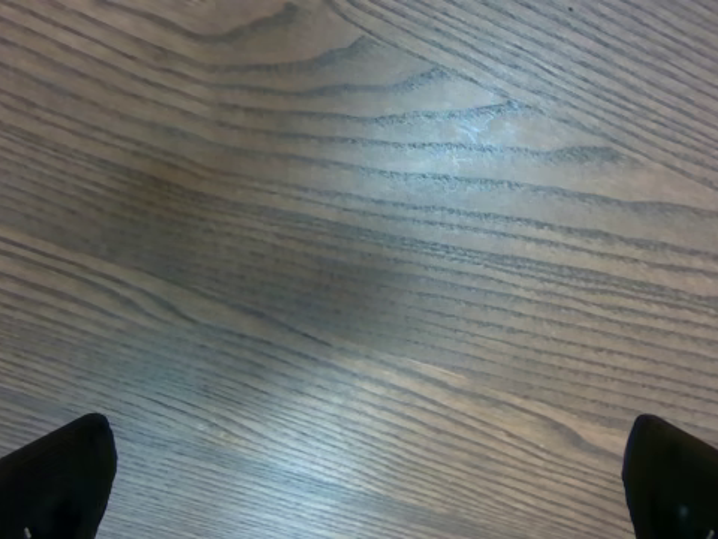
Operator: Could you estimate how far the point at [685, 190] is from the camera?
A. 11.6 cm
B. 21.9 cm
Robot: B
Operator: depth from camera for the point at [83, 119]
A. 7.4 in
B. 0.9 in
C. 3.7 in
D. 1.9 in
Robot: A
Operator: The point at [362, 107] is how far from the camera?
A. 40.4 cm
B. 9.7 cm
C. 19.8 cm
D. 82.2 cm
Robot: C
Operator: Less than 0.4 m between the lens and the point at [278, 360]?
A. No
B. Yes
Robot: B
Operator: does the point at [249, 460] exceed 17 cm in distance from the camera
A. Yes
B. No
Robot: A
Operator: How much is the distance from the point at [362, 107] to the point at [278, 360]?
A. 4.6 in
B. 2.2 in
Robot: A
